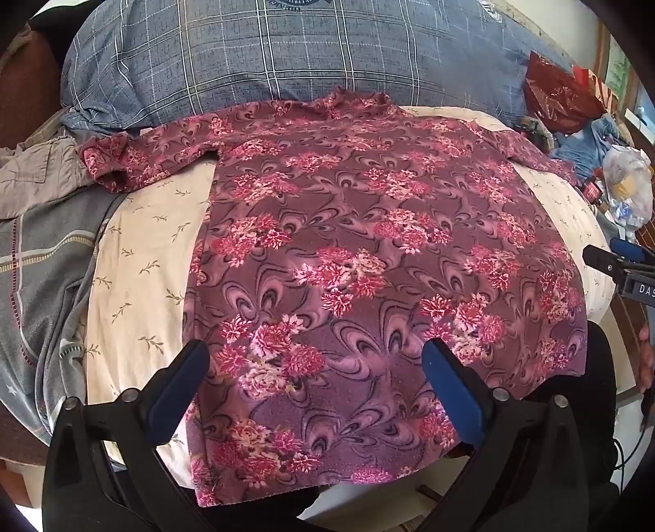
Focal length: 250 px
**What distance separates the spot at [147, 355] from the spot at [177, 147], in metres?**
About 0.332 metres apart.

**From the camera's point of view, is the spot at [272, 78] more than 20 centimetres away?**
yes

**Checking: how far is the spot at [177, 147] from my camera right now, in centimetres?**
Estimated at 32.9 centimetres.

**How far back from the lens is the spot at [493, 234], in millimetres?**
Close to 210 millimetres.

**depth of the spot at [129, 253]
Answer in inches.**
Its depth is about 8.3 inches.

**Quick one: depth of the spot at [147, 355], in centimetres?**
I'd say 15.2 centimetres.

